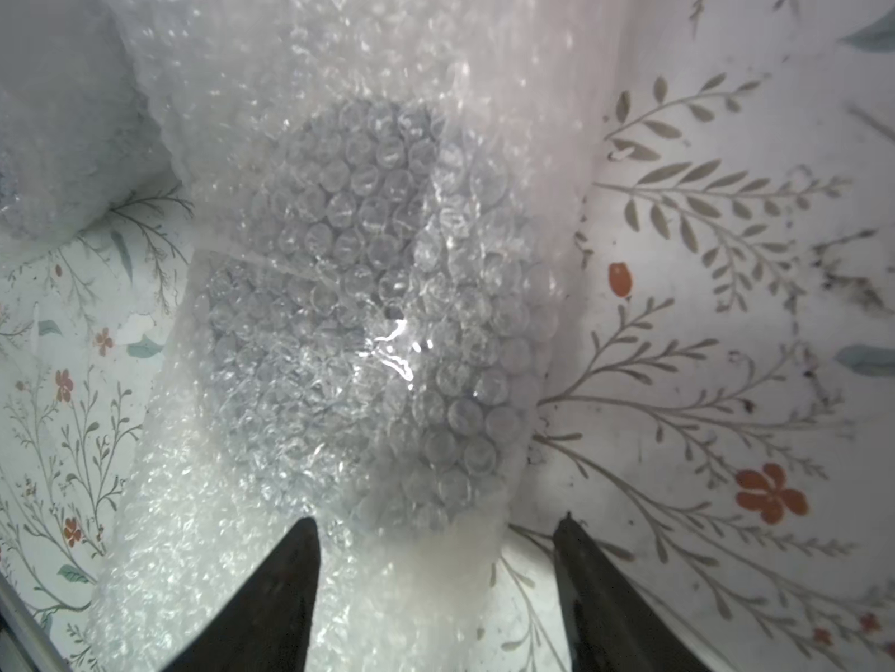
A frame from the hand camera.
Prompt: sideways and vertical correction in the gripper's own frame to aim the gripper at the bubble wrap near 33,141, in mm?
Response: 163 to the left, 84 up

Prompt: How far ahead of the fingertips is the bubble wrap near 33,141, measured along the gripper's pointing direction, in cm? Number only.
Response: 10

